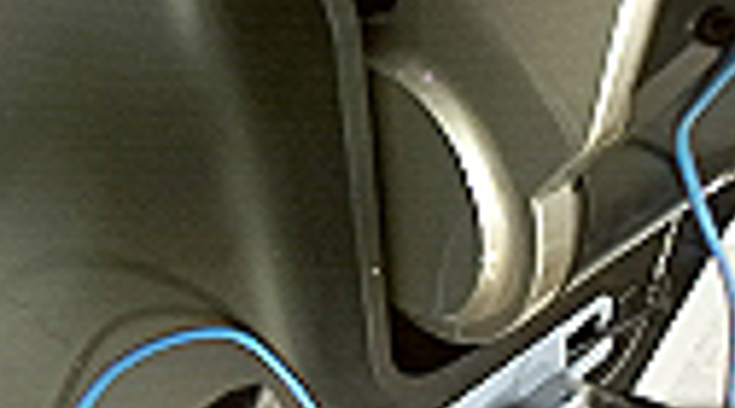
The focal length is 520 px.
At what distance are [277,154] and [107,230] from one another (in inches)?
2.48

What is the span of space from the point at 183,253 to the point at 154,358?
0.134 feet

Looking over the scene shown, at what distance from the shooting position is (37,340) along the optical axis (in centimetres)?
16.3

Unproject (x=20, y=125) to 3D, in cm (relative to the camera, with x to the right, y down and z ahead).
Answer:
(-10.3, -2.3, 14.9)

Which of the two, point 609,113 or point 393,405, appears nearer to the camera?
point 609,113

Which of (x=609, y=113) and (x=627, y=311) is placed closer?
(x=609, y=113)

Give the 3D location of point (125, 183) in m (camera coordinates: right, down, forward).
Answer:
(-0.081, -0.007, 0.170)

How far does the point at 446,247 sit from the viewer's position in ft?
0.574

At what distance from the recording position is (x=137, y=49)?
163mm

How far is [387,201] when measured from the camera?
0.190 metres

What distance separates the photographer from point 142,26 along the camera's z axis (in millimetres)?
163

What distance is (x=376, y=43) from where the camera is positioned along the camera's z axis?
0.564 ft

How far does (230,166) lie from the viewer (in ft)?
0.618

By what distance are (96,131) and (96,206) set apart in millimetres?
25

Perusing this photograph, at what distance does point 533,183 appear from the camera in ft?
0.489

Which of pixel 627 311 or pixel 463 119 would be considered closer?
pixel 463 119

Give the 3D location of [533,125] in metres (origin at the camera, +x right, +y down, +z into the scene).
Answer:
(0.044, -0.021, 0.143)

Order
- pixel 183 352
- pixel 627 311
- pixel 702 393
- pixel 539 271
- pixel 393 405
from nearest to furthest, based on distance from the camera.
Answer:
pixel 539 271
pixel 183 352
pixel 393 405
pixel 627 311
pixel 702 393

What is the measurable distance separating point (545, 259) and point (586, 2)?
7.1 centimetres

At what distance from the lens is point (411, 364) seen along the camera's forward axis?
9.48 inches

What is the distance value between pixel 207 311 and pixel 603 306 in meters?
0.290

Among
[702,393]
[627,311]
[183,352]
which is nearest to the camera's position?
[183,352]

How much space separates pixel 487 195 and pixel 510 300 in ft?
0.122
